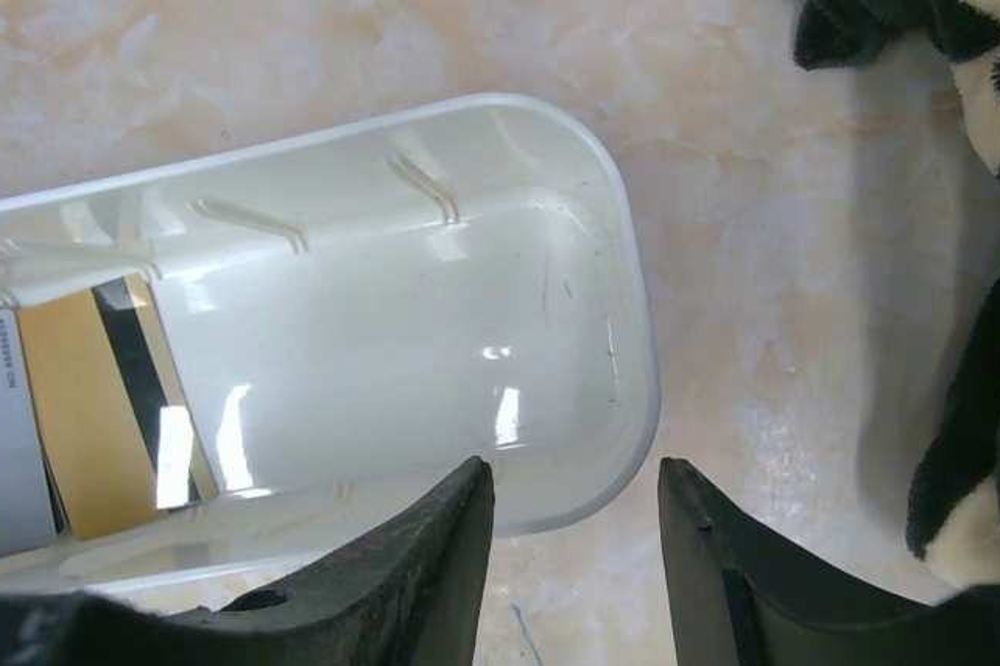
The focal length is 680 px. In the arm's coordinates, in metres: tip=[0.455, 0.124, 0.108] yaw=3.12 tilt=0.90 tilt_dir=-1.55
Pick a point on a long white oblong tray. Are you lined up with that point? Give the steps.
Long white oblong tray: at (387, 260)
Going straight down, the gripper lands at: (595, 445)
Error right in the image ≈ -0.073 m
Error up in the image ≈ 0.063 m
Image right, in the arm's axes = (cos(yaw), sin(yaw)) = (cos(3.12), sin(3.12)) = (-1.000, 0.022)
Image up, in the arm's axes = (-sin(yaw), cos(yaw)) = (-0.022, -1.000)
Move = error right × image right + error up × image up = -0.073 × (-1.000, 0.022) + 0.063 × (-0.022, -1.000) = (0.072, -0.065) m
New position = tip + move = (0.455, 0.124) + (0.072, -0.065) = (0.527, 0.059) m
Length of the move = √(0.072² + (-0.065)²) = 0.097 m
Lined up (within 0.02 m)? 0.097 ≥ 0.02, so no
